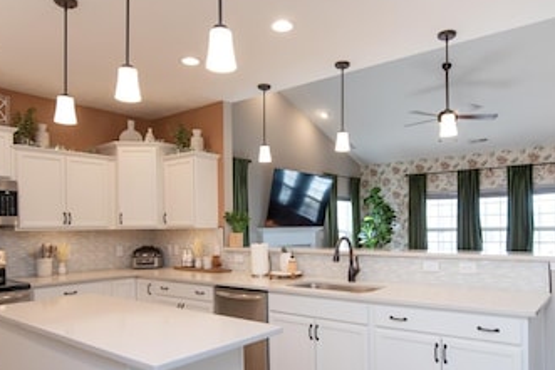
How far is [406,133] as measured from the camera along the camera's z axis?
7.57 meters

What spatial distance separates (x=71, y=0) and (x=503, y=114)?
5918 millimetres

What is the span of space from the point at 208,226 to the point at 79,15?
7.71 ft

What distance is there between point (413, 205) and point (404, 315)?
20.9 ft

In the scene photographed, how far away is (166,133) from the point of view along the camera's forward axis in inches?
216

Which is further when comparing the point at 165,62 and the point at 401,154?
the point at 401,154

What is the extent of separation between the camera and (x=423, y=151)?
8.32m

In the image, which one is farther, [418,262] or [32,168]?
[32,168]

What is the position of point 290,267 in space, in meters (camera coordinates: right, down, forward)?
(0.13, 0.75, 3.74)

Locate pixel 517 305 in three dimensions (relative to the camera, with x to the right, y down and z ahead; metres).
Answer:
(1.35, 0.69, 2.29)

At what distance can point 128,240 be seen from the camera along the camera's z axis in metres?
5.17

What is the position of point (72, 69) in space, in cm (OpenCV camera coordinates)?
(-173, -96, 386)

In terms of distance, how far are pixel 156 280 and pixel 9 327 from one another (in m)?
1.86

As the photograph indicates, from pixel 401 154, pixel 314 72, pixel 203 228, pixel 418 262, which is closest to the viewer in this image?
pixel 418 262

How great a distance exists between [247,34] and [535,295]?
103 inches

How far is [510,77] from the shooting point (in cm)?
555

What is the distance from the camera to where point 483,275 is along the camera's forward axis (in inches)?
113

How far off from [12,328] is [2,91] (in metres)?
2.90

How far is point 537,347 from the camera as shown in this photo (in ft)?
8.07

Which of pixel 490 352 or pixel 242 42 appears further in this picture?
pixel 242 42

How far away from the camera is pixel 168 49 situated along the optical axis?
3.45 m

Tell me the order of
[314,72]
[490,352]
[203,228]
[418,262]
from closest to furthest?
[490,352], [418,262], [314,72], [203,228]

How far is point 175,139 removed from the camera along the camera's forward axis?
16.9 feet
